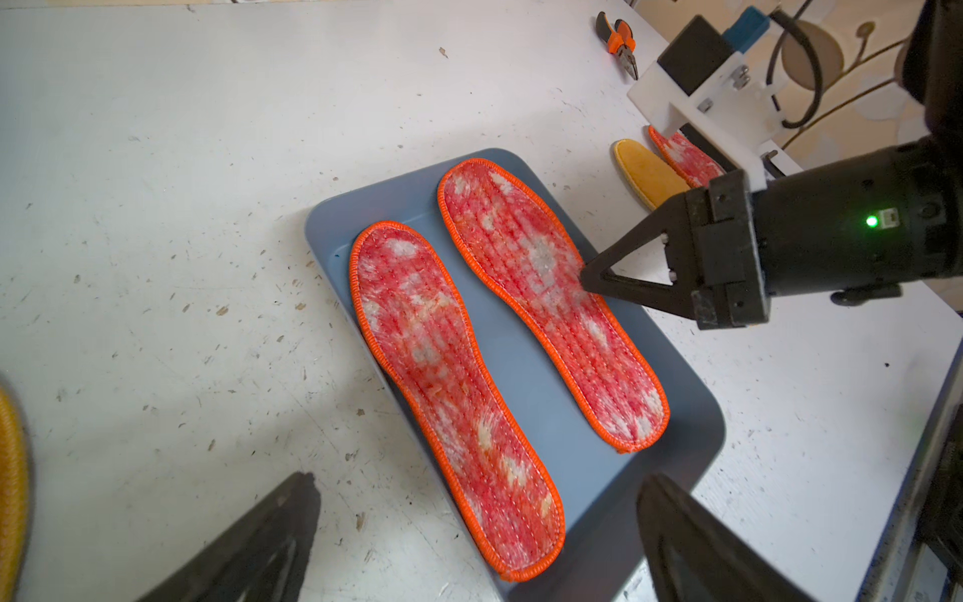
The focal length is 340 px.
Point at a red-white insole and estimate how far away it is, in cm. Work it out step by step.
Location: (516, 247)
Edges: (455, 167), (660, 434)
Span in the image = √((660 − 455)² + (434 − 167)²) = 337 px
Real span ≈ 24.6 cm
Distance = focal length × real span / span in the image = 340 × 24.6 / 337 = 24.8 cm
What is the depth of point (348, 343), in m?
0.226
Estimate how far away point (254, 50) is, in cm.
32.5
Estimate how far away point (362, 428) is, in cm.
20.5
